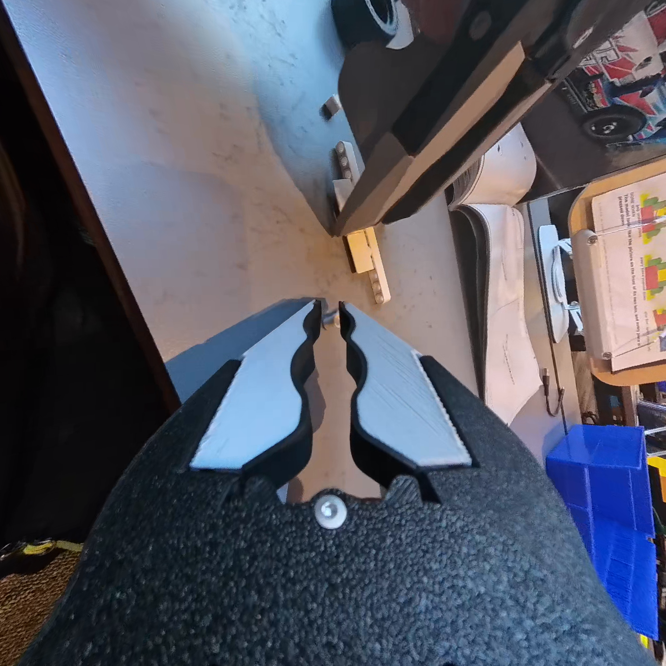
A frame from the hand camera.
- Give the depth of the surface at (620,511) relative to the camera. Roughly is fine.
- Approximately 57cm
- In terms of distance to the camera, which is greater: the surface at (18,316) or the surface at (449,141)?
- The surface at (18,316)
- Tell me the distance from the viewpoint to the surface at (258,580). Roughly is fine.
- Approximately 4cm
